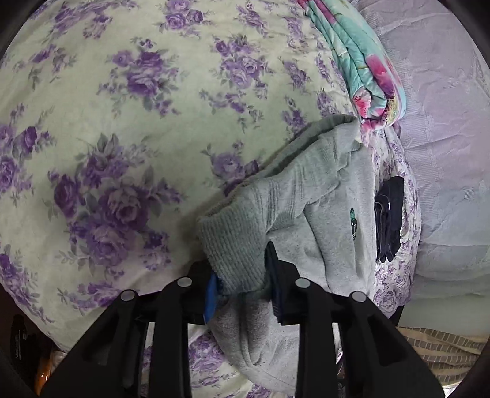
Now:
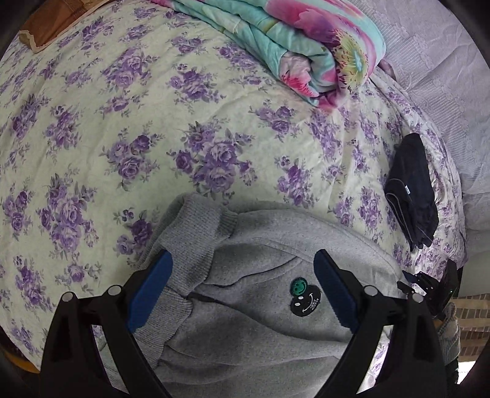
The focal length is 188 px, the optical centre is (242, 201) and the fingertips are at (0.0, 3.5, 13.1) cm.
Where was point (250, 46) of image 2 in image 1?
[343, 69]
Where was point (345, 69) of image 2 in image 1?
[390, 112]
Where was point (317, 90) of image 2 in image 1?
[368, 115]
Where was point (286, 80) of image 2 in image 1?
[357, 100]
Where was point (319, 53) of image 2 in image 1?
[381, 97]
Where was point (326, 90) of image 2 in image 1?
[372, 117]
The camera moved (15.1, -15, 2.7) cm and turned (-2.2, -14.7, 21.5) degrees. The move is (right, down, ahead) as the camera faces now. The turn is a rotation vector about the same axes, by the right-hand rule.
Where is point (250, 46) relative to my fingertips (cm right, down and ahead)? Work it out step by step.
Match in image 1: (343, 69)
Lens distortion: too large to triangulate
Depth by eye ~ 19.6 cm
Right of the camera ~ 1.0 cm
Down from the camera ~ -21.5 cm
Offset = (right, down, depth) - fingertips = (1.0, -21.5, 19.6) - (0.0, 3.5, 13.1) = (1.0, -25.0, 6.5) cm
Between the fingers? no
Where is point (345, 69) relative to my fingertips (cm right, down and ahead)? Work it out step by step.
Match in image 1: (390, 112)
Lens distortion: too large to triangulate
Depth by eye ~ 15.5 cm
Right of the camera ~ 12.1 cm
Down from the camera ~ -15.5 cm
Offset = (right, down, depth) - fingertips = (12.1, -15.5, 15.5) - (0.0, 3.5, 13.1) = (12.1, -19.0, 2.4) cm
Between the fingers? no
